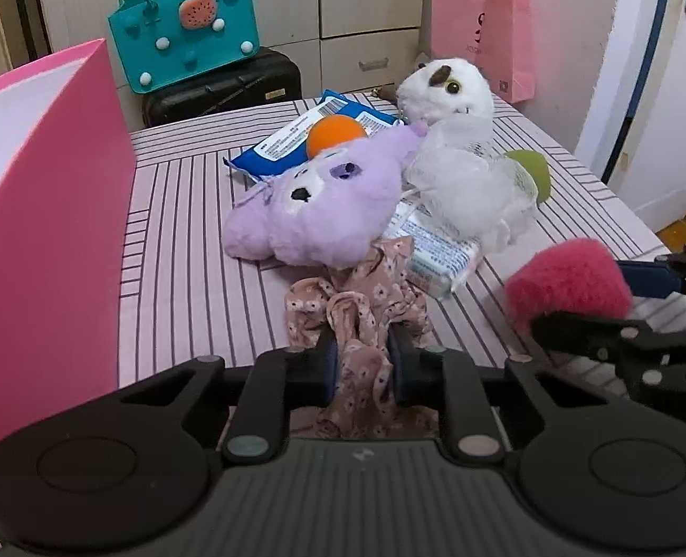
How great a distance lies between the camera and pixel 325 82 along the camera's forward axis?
3.358 feet

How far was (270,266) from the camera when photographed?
0.210 meters

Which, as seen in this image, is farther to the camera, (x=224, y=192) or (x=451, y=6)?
(x=451, y=6)

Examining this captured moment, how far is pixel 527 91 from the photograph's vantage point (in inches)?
28.41

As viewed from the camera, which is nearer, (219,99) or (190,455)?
(190,455)

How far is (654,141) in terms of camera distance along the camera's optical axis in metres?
0.670

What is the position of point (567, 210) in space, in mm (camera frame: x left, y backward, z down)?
(-158, -243, -46)

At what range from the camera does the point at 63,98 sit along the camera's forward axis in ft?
0.453

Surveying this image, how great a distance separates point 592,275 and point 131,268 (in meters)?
0.239

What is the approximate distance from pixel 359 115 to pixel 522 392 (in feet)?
0.842

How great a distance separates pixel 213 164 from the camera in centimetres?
27.4

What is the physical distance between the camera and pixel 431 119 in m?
0.246

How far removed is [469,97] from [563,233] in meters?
0.110

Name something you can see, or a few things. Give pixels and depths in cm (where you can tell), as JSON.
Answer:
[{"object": "cloth", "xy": [358, 321], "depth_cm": 13.7}, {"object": "pink box", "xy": [36, 231], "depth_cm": 11.1}, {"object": "mesh sponge", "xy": [468, 194]}, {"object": "packet", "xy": [299, 136]}, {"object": "plush toy", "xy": [321, 215], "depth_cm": 15.0}]

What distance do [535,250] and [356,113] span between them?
166 mm

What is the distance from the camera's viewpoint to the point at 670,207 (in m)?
1.020

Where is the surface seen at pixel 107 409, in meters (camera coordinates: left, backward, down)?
(0.045, -0.063, 0.026)

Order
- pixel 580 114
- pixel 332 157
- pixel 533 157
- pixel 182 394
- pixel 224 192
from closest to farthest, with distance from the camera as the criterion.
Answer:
pixel 182 394 < pixel 332 157 < pixel 533 157 < pixel 224 192 < pixel 580 114
